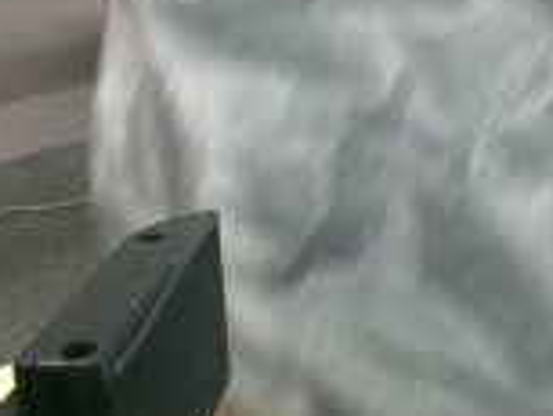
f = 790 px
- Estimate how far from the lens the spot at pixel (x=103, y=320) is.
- 0.078 m
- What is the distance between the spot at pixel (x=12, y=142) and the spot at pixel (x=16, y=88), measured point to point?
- 0.209 m
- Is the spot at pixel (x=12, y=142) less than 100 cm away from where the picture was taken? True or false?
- False
